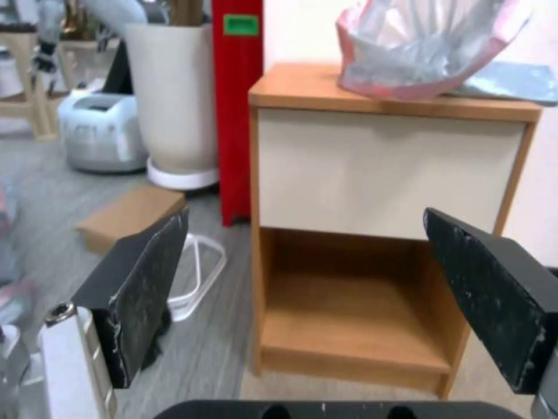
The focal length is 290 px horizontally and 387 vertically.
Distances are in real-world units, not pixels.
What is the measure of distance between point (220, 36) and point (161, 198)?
0.489 meters

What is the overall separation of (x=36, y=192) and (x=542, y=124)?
1.722m

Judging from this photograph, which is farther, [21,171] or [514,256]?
[21,171]

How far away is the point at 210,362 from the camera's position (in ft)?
2.027

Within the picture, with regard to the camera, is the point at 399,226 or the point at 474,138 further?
the point at 399,226

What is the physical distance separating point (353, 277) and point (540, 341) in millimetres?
666

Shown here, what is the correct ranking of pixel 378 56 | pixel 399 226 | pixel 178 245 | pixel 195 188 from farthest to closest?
pixel 195 188
pixel 399 226
pixel 378 56
pixel 178 245

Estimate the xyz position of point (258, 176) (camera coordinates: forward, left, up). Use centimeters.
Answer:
(44.2, 3.3, 3.8)

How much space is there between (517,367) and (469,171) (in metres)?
0.388

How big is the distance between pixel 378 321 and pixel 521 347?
57.9 cm

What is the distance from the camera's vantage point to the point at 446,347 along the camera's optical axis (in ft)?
1.829

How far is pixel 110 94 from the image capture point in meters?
1.340

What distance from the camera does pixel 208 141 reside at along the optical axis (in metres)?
1.065

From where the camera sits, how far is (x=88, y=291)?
0.257ft

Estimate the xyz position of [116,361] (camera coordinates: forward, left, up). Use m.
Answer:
(0.078, 0.045, -0.031)

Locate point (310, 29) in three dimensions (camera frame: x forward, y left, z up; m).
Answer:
(0.663, -0.069, 0.314)

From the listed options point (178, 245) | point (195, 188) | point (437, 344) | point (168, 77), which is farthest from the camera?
point (195, 188)

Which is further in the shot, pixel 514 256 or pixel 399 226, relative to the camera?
pixel 399 226

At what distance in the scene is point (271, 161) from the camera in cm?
43.1

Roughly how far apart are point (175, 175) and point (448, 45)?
0.965 m

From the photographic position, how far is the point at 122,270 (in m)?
0.083

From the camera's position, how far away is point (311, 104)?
0.383 metres

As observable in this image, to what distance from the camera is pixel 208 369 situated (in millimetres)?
606
